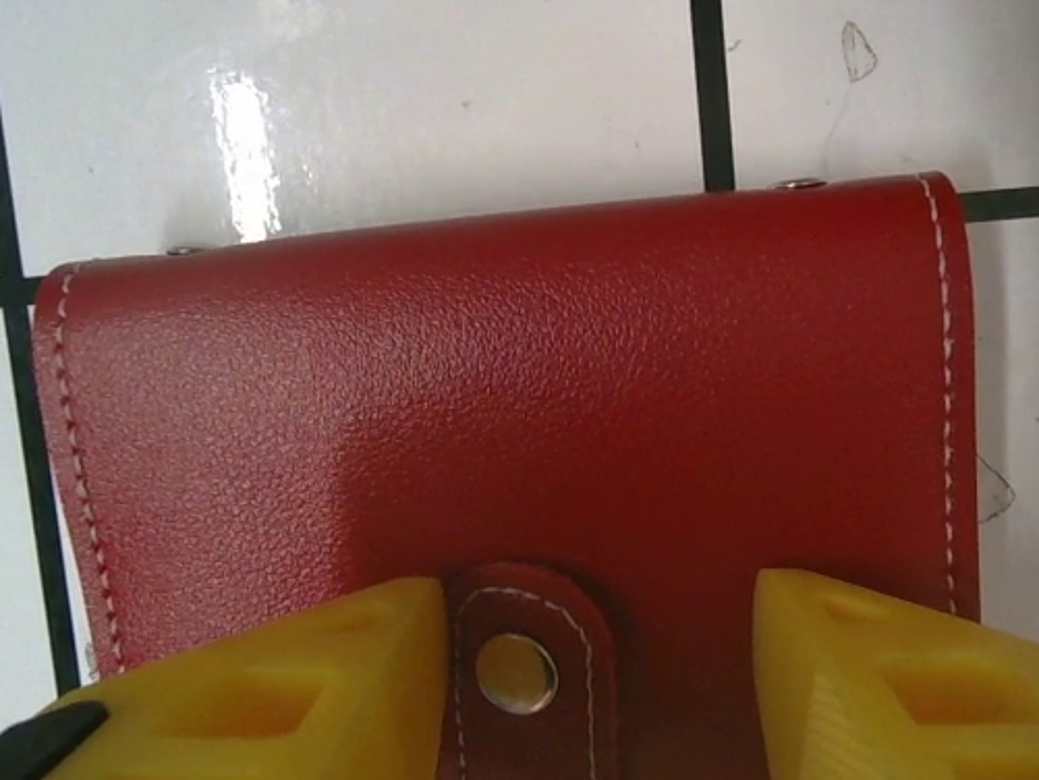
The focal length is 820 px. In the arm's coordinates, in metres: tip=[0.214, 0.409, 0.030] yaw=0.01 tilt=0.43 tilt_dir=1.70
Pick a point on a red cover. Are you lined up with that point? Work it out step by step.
Red cover: pixel (652, 399)
Spot straight below the gripper: (598, 616)
Error right in the picture ≈ 0.007 m
Error up in the picture ≈ 0.026 m
Picture right, in the arm's axes = (cos(yaw), sin(yaw)) = (cos(0.01), sin(0.01)) = (1.000, 0.010)
Picture up, in the arm's axes = (-sin(yaw), cos(yaw)) = (-0.010, 1.000)
Move = error right · picture right + error up · picture up = 0.007 · (1.000, 0.010) + 0.026 · (-0.010, 1.000) = (0.007, 0.026) m
New position = tip + move = (0.214, 0.409) + (0.007, 0.026) = (0.221, 0.435) m
Length of the move = √(0.007² + 0.026²) = 0.027 m
Lined up (within 0.02 m)? 0.027 ≥ 0.02, so no
